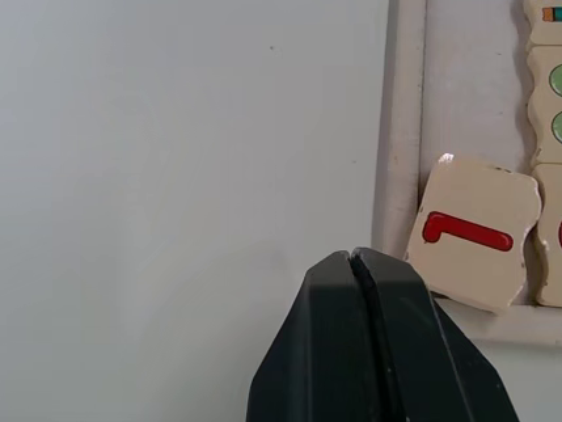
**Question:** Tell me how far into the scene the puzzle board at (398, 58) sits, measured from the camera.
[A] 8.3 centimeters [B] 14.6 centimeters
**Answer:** B

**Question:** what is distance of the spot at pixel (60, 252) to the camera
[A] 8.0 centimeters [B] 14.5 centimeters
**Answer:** B

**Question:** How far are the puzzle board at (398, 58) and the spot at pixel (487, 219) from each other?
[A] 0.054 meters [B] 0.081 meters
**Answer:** A

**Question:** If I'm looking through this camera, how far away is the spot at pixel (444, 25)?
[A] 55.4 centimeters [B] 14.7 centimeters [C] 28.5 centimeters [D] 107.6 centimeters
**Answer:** B

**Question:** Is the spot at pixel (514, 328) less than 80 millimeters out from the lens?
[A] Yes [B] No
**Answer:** B

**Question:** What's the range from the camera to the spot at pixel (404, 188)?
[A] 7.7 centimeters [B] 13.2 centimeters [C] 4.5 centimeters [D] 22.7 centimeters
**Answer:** B

